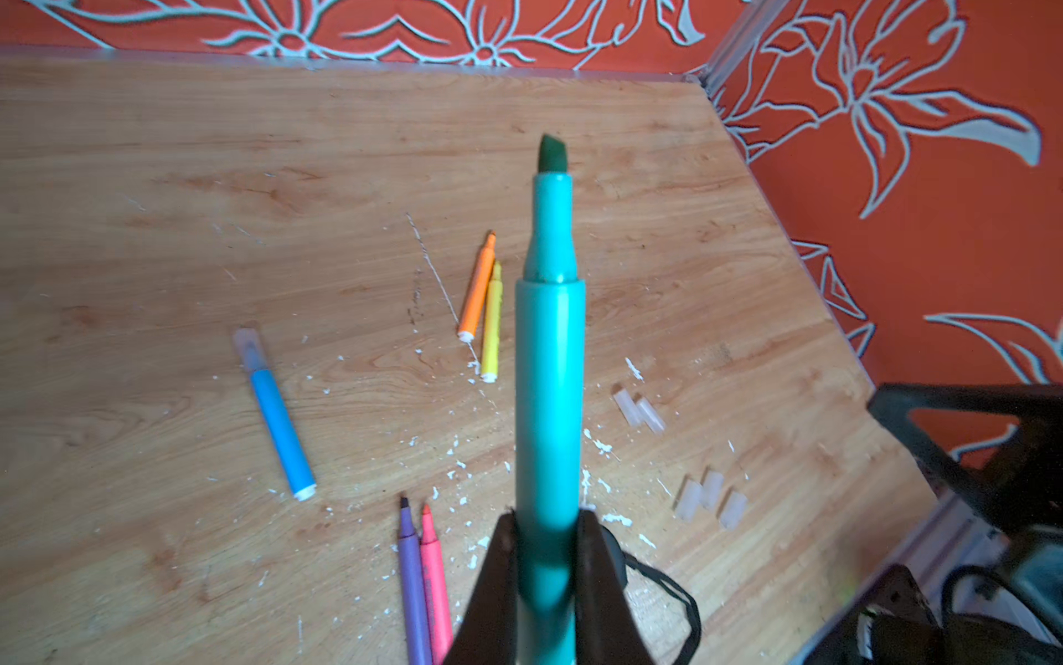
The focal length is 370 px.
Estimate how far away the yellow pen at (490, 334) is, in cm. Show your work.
Physical span ~ 12.3 cm
Opposite edges: (488, 383), (495, 260)
Apparent span = sqrt((495 - 488)**2 + (383 - 260)**2) = 123 px
Depth = focal length * physical span / apparent span = 370 * 12.3 / 123 = 37.0 cm
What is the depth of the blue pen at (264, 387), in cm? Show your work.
Physical span ~ 13.7 cm
Opposite edges: (241, 328), (308, 498)
Apparent span = sqrt((308 - 241)**2 + (498 - 328)**2) = 183 px
Depth = focal length * physical span / apparent span = 370 * 13.7 / 183 = 27.7 cm
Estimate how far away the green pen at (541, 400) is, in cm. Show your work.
Physical span ~ 1.4 cm
Opposite edges: (516, 400), (582, 400)
Apparent span = 582 - 516 = 66 px
Depth = focal length * physical span / apparent span = 370 * 1.4 / 66 = 7.8 cm
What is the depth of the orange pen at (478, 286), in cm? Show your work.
Physical span ~ 12.2 cm
Opposite edges: (464, 342), (493, 231)
Apparent span = sqrt((493 - 464)**2 + (342 - 231)**2) = 115 px
Depth = focal length * physical span / apparent span = 370 * 12.2 / 115 = 39.3 cm
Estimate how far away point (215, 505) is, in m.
0.263
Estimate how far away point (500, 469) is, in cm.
33.5
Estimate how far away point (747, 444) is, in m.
0.433
